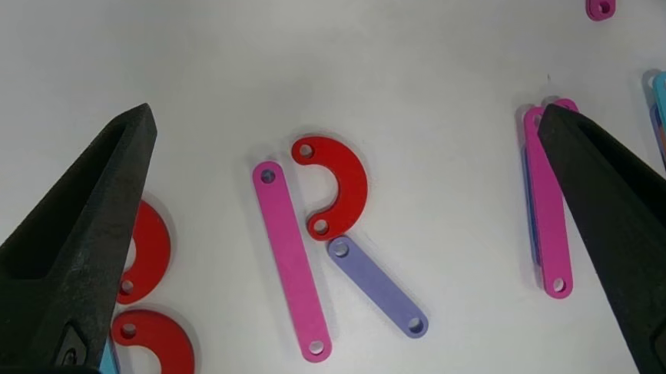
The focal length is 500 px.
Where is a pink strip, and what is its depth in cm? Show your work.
Position in the image: (267, 173)
Endpoints: (264, 162), (320, 361)
Apparent size = √((320 - 264)² + (361 - 162)²) = 207 px
Real size ≈ 13.2 cm
Distance = focal length × real size / apparent size = 500 × 13.2 / 207 = 31.9 cm
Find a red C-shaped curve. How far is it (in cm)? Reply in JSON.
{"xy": [319, 150], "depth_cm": 32.9}
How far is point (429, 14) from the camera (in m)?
0.35
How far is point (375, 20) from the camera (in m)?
0.34
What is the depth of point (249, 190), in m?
0.33
